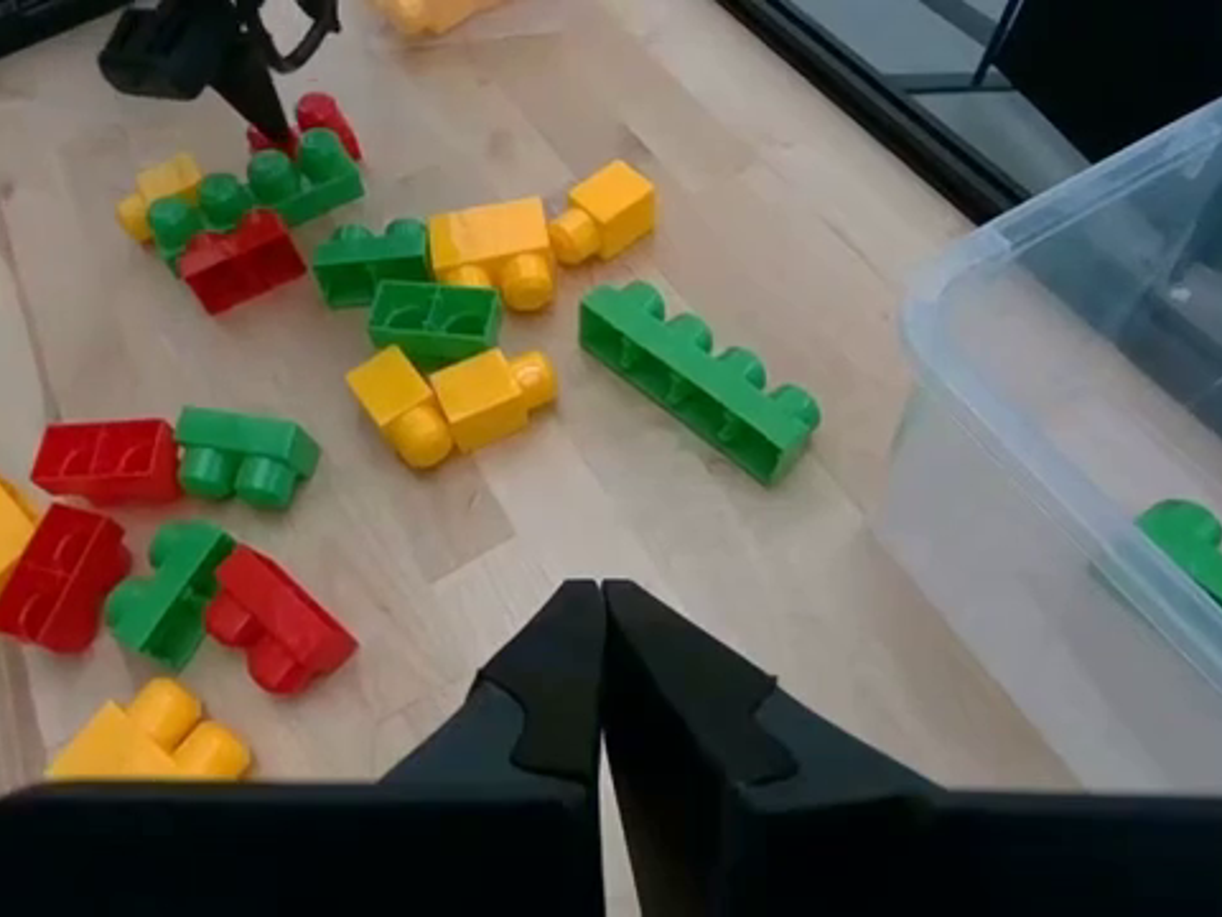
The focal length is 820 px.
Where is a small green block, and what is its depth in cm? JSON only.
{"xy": [434, 319], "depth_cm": 41.6}
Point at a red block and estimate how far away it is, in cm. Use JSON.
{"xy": [271, 622], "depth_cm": 35.2}
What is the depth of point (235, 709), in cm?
36.6
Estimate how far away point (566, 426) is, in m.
0.415
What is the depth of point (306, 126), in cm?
50.3
